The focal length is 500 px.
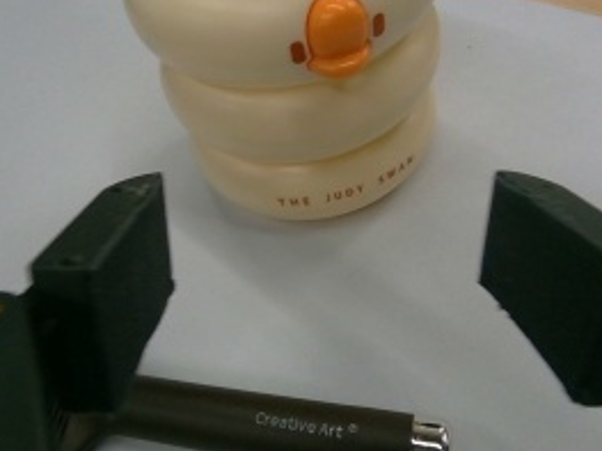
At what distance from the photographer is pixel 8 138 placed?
0.26m

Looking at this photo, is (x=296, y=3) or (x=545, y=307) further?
(x=296, y=3)

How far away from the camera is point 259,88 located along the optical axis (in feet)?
0.49

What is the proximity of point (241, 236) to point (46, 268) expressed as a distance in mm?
134

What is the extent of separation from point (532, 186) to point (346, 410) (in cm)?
8.1

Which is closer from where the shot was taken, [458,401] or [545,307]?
[545,307]

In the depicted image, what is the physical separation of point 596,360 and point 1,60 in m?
0.36

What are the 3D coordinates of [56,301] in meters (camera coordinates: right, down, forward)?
(-0.035, 0.011, 0.070)

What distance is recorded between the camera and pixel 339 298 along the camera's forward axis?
0.592ft

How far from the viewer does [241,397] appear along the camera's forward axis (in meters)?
0.15

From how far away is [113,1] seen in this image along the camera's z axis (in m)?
0.34

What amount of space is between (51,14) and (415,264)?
31.0 centimetres

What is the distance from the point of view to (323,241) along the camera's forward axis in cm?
19.6

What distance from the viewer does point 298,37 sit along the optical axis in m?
0.13

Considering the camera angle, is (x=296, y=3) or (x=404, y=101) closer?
(x=296, y=3)

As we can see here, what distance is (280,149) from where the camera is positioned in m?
0.17

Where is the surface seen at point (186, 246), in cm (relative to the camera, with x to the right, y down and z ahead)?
(-4.7, 0.8, 20.4)

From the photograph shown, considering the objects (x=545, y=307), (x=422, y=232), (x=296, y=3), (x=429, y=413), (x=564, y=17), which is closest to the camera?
(x=545, y=307)

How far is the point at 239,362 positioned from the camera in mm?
171

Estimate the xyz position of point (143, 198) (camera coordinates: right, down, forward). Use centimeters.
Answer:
(-2.9, -0.5, 9.0)

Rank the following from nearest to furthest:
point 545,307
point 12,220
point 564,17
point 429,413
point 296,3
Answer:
point 545,307
point 296,3
point 429,413
point 12,220
point 564,17

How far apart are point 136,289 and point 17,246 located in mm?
166

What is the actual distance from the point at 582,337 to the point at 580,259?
0.48 inches
